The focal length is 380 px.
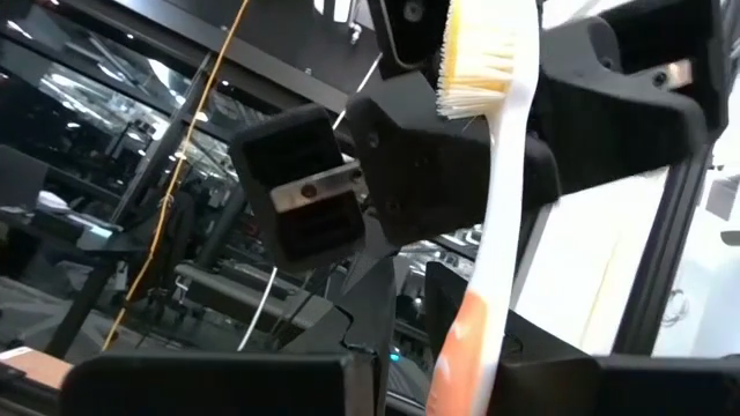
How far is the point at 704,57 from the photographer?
0.477ft

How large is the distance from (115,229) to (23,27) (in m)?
2.30

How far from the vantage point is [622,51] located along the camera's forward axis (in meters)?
0.15

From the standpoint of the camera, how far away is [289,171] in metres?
0.15

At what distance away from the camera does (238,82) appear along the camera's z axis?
3104 millimetres

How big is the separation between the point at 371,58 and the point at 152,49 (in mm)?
1808

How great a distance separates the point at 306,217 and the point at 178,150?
11.020 ft

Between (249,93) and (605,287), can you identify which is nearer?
(605,287)

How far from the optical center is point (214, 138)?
10.321 feet

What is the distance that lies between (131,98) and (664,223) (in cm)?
358.9

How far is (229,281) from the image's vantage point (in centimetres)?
90.4

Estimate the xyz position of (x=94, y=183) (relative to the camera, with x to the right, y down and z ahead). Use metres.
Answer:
(-2.171, -0.222, 2.878)

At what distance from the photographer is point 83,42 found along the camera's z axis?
3.02 meters

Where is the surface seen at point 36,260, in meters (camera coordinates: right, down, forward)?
(-2.358, 0.342, 2.588)

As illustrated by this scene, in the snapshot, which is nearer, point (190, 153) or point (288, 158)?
point (288, 158)

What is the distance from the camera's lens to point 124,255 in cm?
172.2

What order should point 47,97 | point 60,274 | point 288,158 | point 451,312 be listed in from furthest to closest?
point 47,97 → point 60,274 → point 288,158 → point 451,312

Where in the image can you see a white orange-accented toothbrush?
(497,220)
